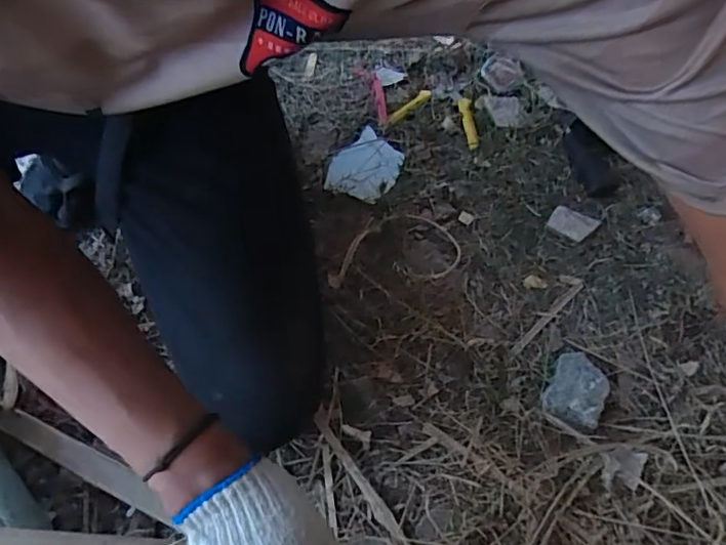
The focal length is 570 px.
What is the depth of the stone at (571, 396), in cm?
60.1
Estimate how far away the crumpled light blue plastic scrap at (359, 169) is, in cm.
76.2
